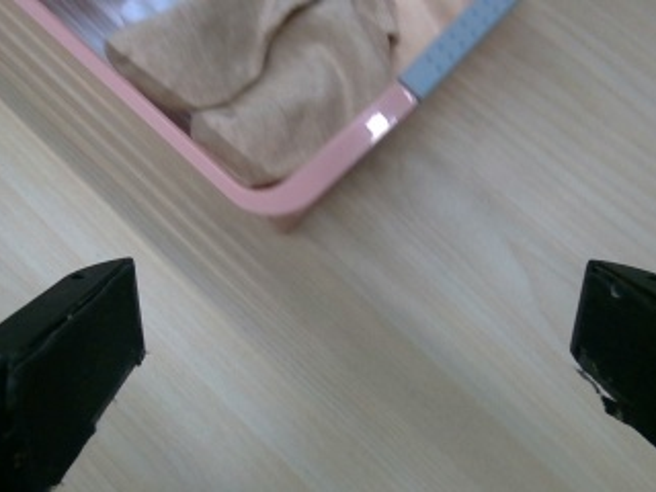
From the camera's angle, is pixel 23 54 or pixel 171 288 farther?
pixel 23 54

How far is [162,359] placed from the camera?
20.7 cm

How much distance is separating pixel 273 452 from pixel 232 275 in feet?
0.273

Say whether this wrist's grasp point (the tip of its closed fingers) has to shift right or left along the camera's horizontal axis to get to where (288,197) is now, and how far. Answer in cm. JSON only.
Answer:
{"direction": "left", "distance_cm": 1.8}

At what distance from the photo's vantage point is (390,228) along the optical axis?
0.726 ft

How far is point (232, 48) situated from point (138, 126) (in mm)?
64

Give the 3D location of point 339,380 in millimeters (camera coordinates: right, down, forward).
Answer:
(5, 62, 207)

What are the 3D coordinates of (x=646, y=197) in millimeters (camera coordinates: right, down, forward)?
(160, -24, 227)

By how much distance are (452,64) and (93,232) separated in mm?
180

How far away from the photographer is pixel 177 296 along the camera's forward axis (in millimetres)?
213

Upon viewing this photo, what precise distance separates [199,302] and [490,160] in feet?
0.530

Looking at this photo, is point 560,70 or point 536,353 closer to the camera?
point 536,353

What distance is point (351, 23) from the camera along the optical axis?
0.665 ft

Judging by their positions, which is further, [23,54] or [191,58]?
[23,54]

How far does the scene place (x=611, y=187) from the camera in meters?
0.227

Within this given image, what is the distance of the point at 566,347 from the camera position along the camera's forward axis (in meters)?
0.212

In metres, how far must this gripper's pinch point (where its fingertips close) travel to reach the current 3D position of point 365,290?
0.105

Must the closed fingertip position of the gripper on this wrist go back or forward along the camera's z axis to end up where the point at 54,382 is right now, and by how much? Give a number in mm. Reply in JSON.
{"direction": "back", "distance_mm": 51}

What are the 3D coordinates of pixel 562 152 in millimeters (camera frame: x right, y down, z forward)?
(120, -48, 230)

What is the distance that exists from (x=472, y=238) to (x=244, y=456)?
0.486 feet

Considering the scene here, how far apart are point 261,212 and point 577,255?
166mm

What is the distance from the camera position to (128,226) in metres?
0.219

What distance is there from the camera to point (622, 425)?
20.7cm

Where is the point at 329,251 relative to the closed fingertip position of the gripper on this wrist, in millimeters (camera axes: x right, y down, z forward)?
(-6, -4, 106)

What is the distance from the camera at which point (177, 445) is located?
7.88 inches
